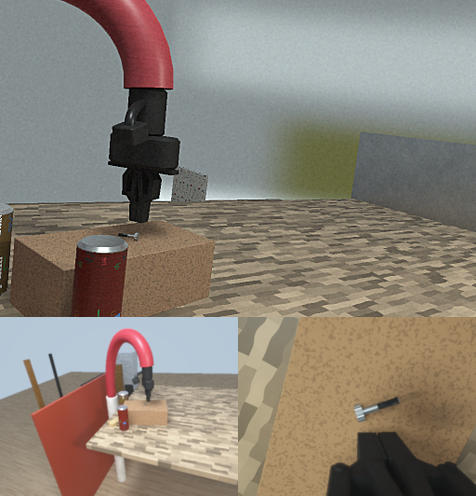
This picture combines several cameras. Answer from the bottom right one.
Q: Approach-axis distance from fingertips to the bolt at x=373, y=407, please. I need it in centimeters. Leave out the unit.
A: 1.7
